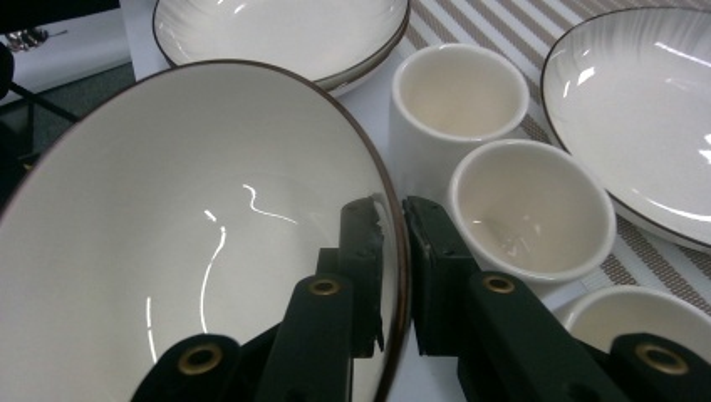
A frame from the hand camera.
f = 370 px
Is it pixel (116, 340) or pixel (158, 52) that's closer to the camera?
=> pixel (116, 340)
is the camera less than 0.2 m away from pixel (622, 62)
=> no
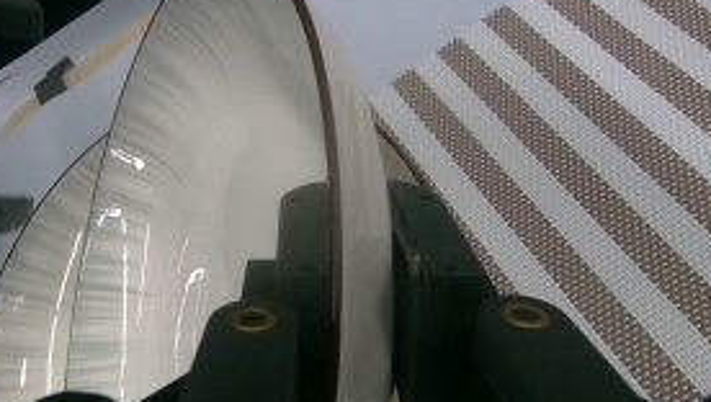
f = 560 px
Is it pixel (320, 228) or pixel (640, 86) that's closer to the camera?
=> pixel (320, 228)
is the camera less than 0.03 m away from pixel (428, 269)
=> no
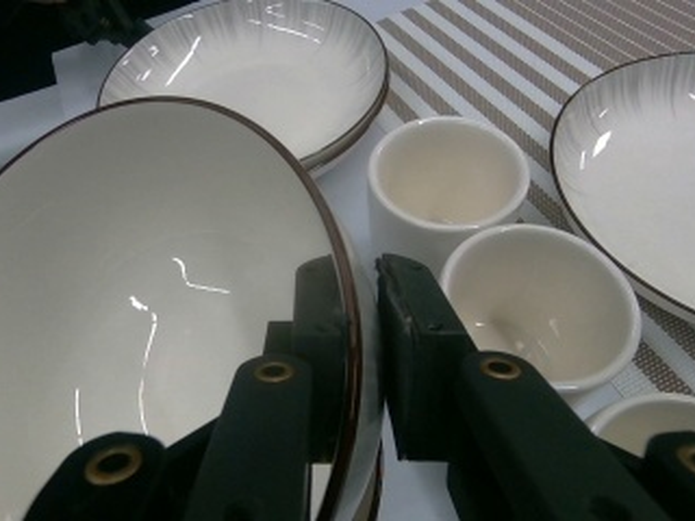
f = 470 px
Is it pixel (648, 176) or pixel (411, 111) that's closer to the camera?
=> pixel (648, 176)
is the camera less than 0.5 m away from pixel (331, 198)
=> yes
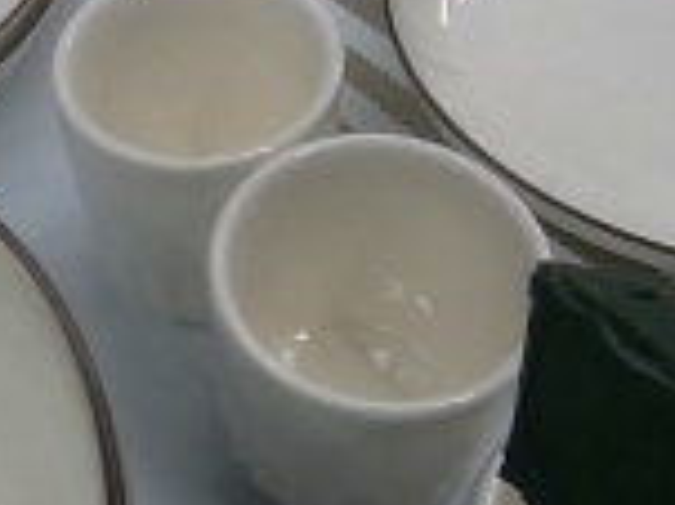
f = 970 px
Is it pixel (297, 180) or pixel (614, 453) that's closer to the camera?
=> pixel (614, 453)
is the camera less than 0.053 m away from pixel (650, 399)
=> no
